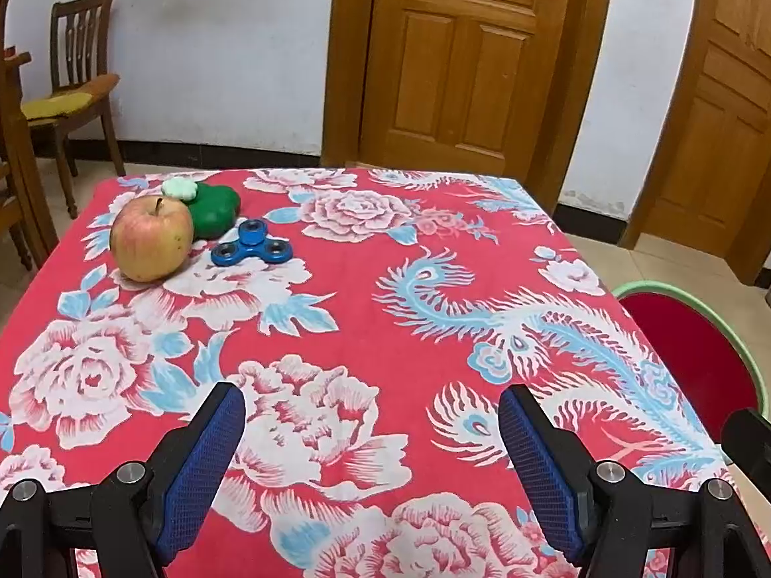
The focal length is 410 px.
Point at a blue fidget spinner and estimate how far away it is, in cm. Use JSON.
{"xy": [253, 243], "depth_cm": 35.6}
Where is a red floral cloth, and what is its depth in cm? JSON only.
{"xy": [371, 543], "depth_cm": 17.8}
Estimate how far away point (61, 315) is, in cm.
27.0
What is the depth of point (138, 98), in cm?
155.8
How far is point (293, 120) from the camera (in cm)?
156.0
